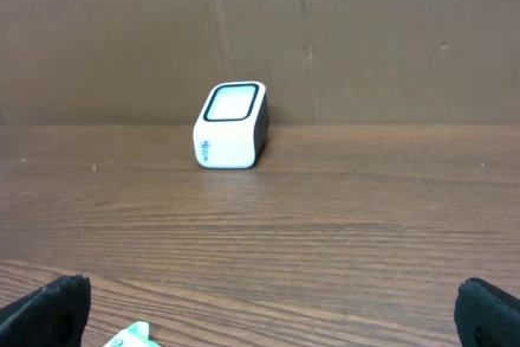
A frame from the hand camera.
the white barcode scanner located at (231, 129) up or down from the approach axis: Down.
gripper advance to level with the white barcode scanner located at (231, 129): 16.4 inches.
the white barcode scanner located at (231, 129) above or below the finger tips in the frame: Above.
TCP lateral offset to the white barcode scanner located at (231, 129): Left 2.2 inches.
